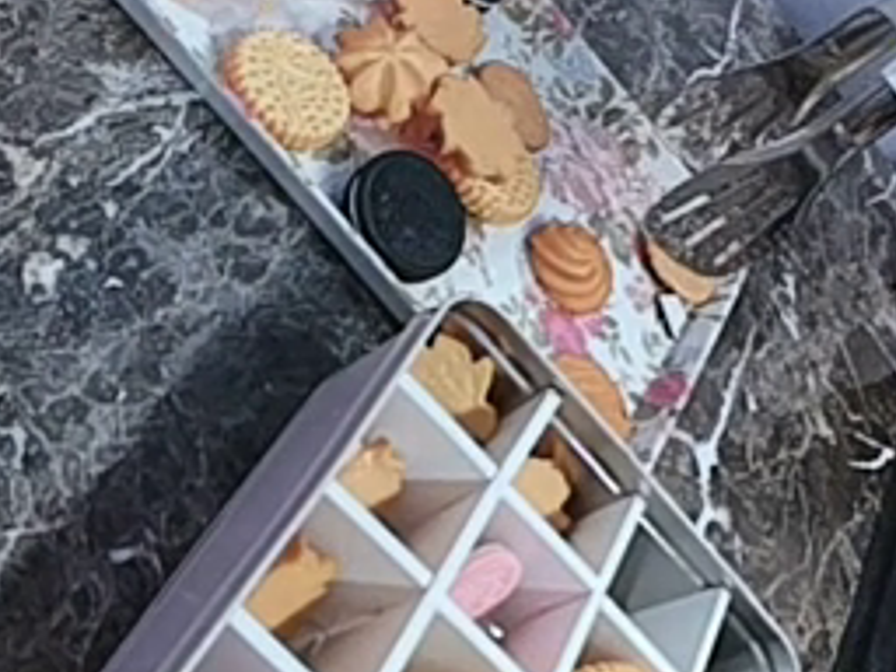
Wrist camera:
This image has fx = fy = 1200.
### Give your best guess for how wide the brown cookie at pixel (281,75) is.
~5 cm

### need distance the flower-patterned tray at pixel (607,162) to the brown cookie at pixel (281,75)
~19 cm

### I'm trying to figure out if the orange cookie at pixel (568,260) or the brown cookie at pixel (281,75) is closer to the camera. Which?
the brown cookie

### Could you estimate how far the flower-patterned tray is from the camera?
~52 cm

